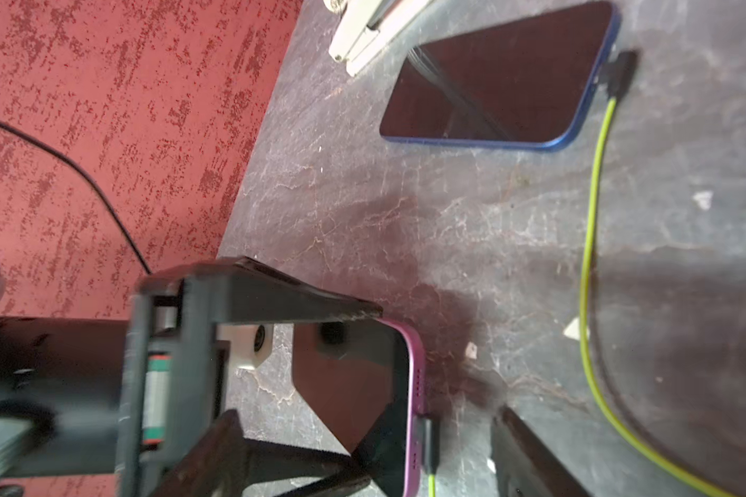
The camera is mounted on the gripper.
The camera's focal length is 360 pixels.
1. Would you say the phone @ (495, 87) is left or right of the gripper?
Going by the photo, right.
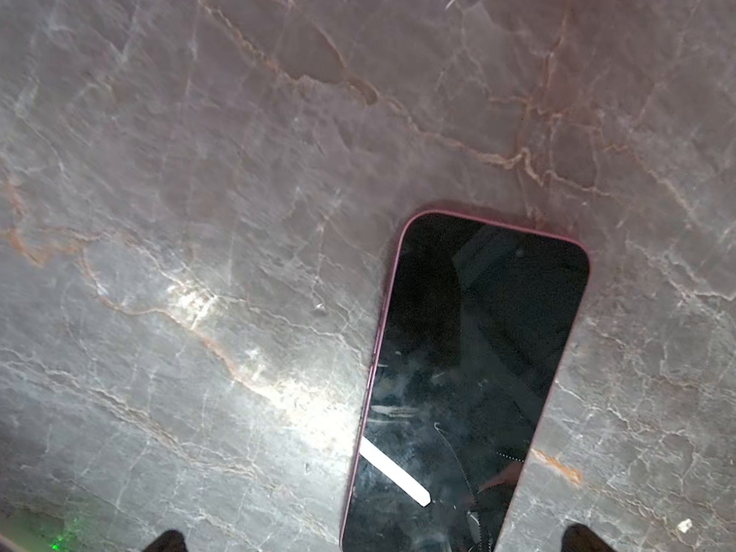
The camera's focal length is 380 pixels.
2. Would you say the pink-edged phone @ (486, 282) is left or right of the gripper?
Going by the photo, right.
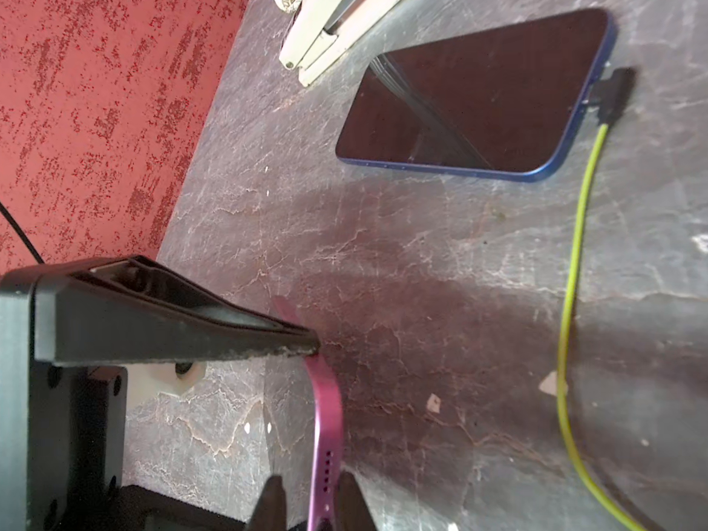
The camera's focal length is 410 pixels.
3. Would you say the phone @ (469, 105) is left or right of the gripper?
Going by the photo, right.
